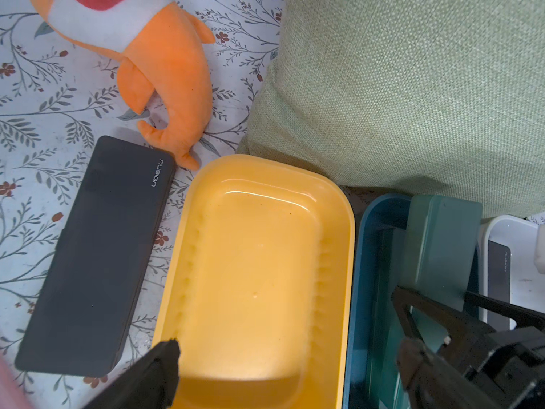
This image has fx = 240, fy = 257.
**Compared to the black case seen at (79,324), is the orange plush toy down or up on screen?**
up

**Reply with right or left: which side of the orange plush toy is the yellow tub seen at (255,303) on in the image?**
right

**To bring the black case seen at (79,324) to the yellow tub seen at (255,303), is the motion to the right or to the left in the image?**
right

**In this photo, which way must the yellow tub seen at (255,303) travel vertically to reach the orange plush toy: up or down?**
up

